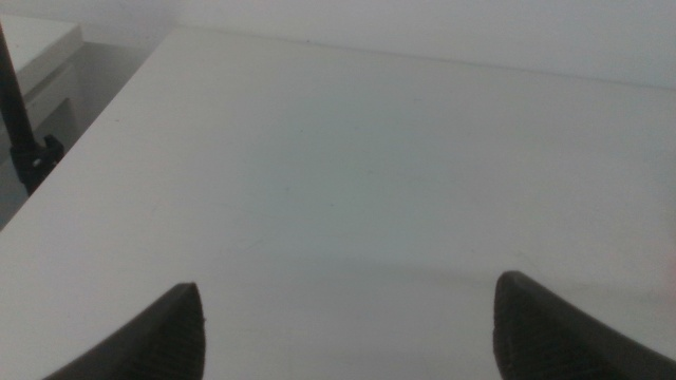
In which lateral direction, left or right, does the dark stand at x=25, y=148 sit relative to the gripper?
left

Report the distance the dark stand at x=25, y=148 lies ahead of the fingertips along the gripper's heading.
roughly 30.5cm

